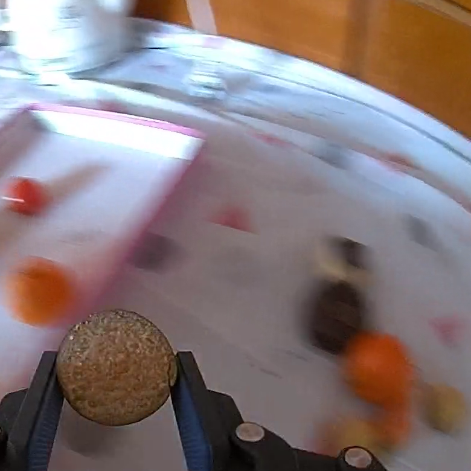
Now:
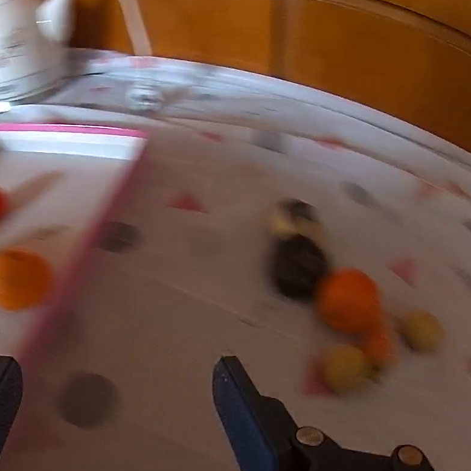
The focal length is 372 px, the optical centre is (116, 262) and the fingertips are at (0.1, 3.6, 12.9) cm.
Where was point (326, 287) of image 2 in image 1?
[357, 348]
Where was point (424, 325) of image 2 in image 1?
[448, 402]
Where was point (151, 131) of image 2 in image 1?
[207, 128]
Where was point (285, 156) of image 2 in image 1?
[347, 174]
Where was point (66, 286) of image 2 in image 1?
[92, 304]
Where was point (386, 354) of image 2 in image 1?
[402, 432]
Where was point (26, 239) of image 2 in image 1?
[59, 242]
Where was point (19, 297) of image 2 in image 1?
[41, 312]
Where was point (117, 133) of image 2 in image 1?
[169, 128]
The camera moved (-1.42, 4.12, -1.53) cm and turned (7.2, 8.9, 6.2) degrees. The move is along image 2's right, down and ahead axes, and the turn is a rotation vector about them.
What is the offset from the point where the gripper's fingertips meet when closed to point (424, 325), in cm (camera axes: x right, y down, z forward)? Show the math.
Match in image 1: (448, 402)
Lens distortion: too large to triangulate
Estimated depth ≈ 17.1 cm
Right of the camera ≈ 19.3 cm
Down from the camera ≈ 4.0 cm
From the fingertips = (right, down, depth) - fingertips = (19.3, 4.0, 17.1) - (0.1, 3.6, 12.9) = (19.2, 0.4, 4.2) cm
Is that point where the fingertips would close? no
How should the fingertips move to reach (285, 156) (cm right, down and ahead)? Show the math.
Match in image 1: (347, 174)
Lens distortion: too large to triangulate
Estimated depth ≈ 30.5 cm
Right of the camera ≈ 15.5 cm
Down from the camera ≈ -9.7 cm
From the fingertips = (right, down, depth) - fingertips = (15.5, -9.7, 30.5) - (0.1, 3.6, 12.9) = (15.4, -13.3, 17.6) cm
Is that point where the fingertips would close? no
